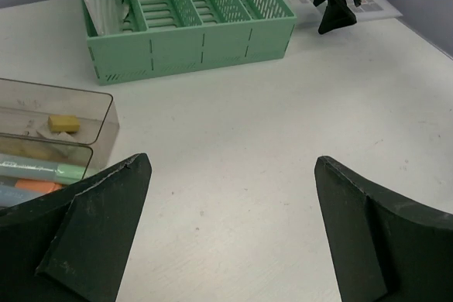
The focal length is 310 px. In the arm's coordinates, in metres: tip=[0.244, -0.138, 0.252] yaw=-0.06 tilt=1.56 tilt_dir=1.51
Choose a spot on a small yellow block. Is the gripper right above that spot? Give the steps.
Small yellow block: pixel (59, 124)
Spot straight below the gripper: (200, 275)
Gap right in the image ≈ -0.199 m
Gap up in the image ≈ 0.164 m
Image right, in the arm's axes = (cos(yaw), sin(yaw)) = (cos(-0.06), sin(-0.06)) = (0.998, -0.060)
Image up, in the arm's axes = (-sin(yaw), cos(yaw)) = (0.060, 0.998)
Move = gap right · image right + gap up · image up = -0.199 · (0.998, -0.060) + 0.164 · (0.060, 0.998) = (-0.189, 0.176) m
Target = tip + move = (0.244, -0.138) + (-0.189, 0.176) = (0.055, 0.038) m
Length of the move = √((-0.189)² + 0.176²) = 0.258 m
Lined up (within 0.02 m)? 0.258 ≥ 0.02, so no
